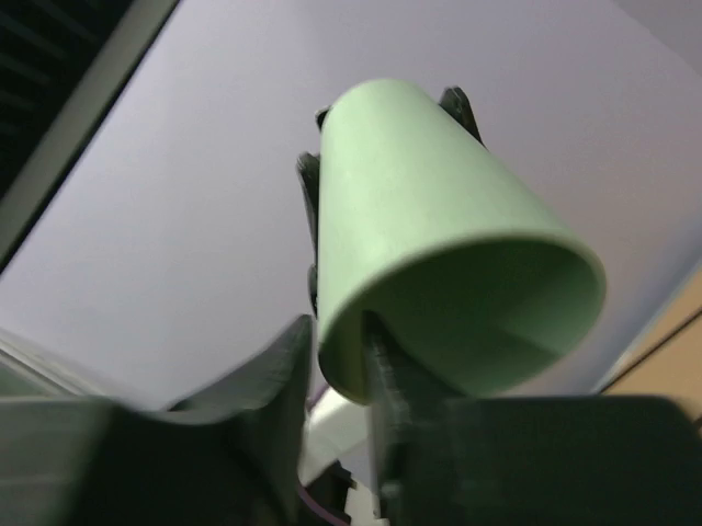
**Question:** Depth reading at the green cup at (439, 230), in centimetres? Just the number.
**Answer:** 10.2

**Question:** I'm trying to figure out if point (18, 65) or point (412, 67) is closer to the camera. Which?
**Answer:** point (412, 67)

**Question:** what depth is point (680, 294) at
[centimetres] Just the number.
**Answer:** 71.2

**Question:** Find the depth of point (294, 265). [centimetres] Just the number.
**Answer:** 69.3

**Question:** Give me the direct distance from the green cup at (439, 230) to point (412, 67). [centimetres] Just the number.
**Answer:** 63.8

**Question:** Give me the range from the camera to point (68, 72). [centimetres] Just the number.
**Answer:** 175.9

